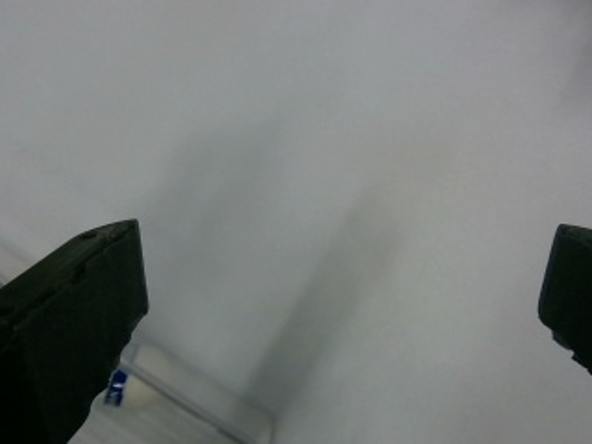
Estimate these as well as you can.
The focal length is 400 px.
The vector from the surface at (15, 250) to the surface at (491, 226) has a length of 25.5 cm.
The real-world distance between the surface at (15, 135) and the surface at (219, 254) is approximately 13.8 cm.
The surface at (219, 254) lies at roughly 21.2 cm from the camera.
Relative to the camera, the surface at (258, 152) sits at a depth of 23.0 cm.
The range from the camera to the surface at (15, 250) is 21.2 cm.
The distance separating the surface at (313, 393) and the surface at (198, 123) is roughly 16.0 cm.
